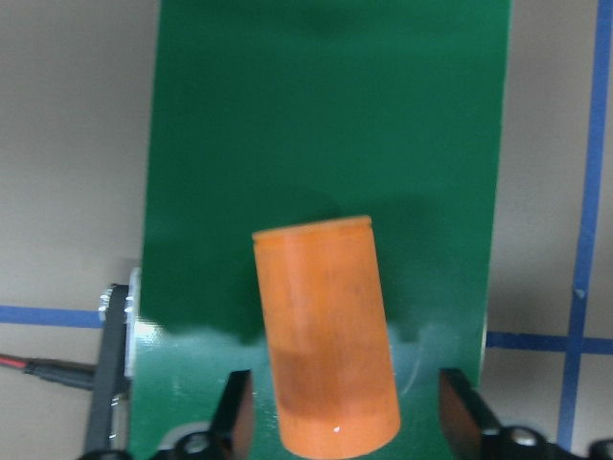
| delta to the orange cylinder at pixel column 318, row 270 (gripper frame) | 0.4 inches left, 1.8 inches up, 0.2 inches back. |
